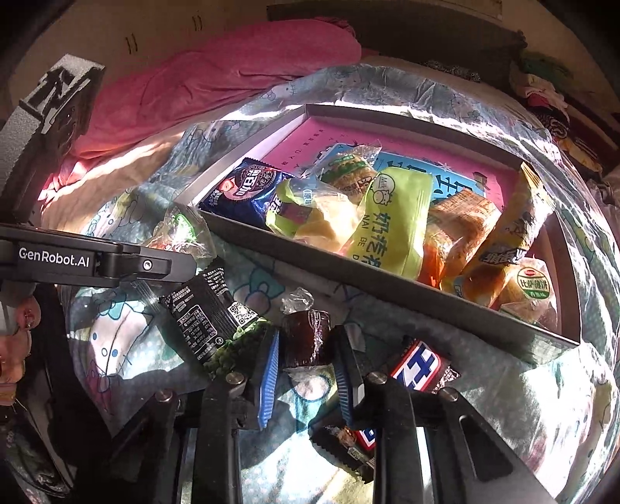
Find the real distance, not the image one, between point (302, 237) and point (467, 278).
around 9.2 cm
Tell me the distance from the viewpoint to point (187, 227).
around 13.6 cm
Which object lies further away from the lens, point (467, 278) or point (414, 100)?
point (414, 100)
